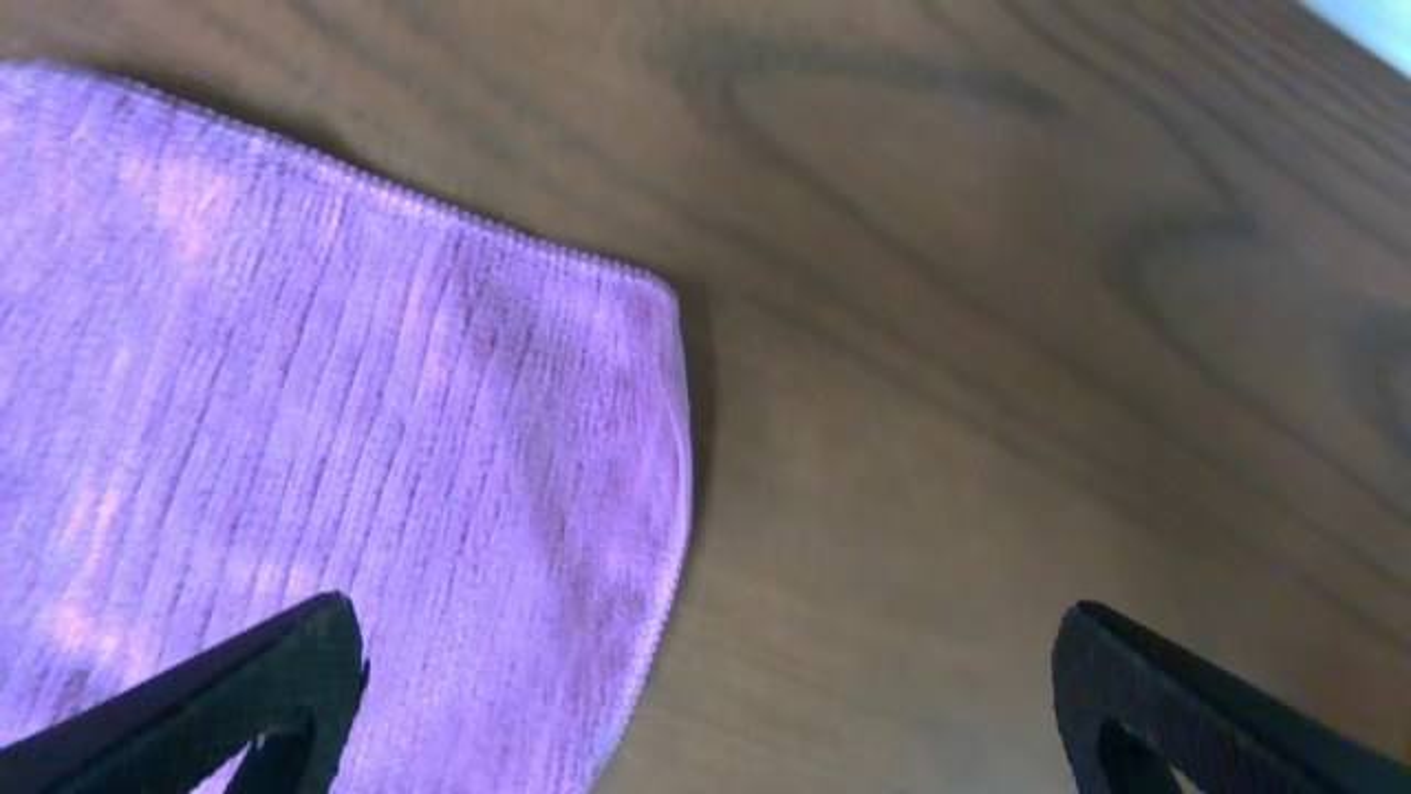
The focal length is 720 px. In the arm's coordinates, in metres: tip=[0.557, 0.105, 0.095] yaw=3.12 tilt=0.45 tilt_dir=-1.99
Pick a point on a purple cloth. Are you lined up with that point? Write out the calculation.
Purple cloth: at (345, 389)
Where the gripper would land: (634, 519)
Offset right in the picture ≈ -0.072 m
Offset up in the picture ≈ 0.033 m
Picture right, in the arm's axes = (cos(yaw), sin(yaw)) = (cos(3.12), sin(3.12)) = (-1.000, 0.022)
Picture up, in the arm's axes = (-sin(yaw), cos(yaw)) = (-0.022, -1.000)
Move = offset right · picture right + offset up · picture up = -0.072 · (-1.000, 0.022) + 0.033 · (-0.022, -1.000) = (0.071, -0.035) m
Goal = tip + move = (0.557, 0.105) + (0.071, -0.035) = (0.628, 0.070) m
Length of the move = √(0.071² + (-0.035)²) = 0.079 m
Lined up (within 0.02 m)? 0.079 ≥ 0.02, so no
